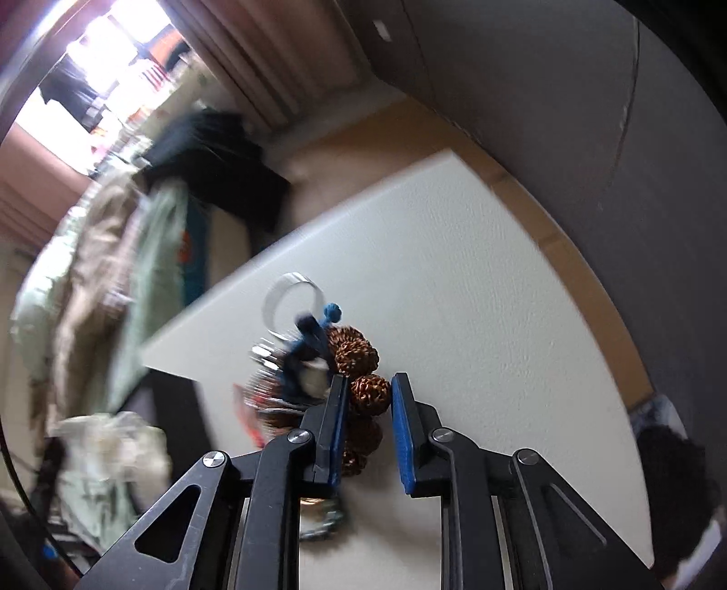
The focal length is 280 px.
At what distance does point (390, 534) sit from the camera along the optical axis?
0.428 ft

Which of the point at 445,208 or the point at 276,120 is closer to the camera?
the point at 445,208

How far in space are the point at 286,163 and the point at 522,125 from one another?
0.996m

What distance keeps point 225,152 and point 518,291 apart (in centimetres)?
92.6

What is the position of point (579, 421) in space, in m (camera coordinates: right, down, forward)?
(0.117, 0.061, 0.113)

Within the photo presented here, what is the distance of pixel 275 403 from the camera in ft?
0.533

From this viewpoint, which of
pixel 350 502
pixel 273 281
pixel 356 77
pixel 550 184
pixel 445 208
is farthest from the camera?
pixel 356 77

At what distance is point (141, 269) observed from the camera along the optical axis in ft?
1.294

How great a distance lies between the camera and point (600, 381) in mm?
113

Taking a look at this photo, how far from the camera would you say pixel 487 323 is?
0.507ft

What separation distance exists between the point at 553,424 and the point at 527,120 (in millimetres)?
653

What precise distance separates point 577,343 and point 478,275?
0.076 m

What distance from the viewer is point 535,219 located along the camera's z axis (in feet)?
1.988

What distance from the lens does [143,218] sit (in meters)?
0.463

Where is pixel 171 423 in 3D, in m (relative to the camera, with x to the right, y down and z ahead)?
(-0.154, 0.088, 0.167)

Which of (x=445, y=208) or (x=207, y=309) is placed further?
(x=207, y=309)

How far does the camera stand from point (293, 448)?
2.78 inches
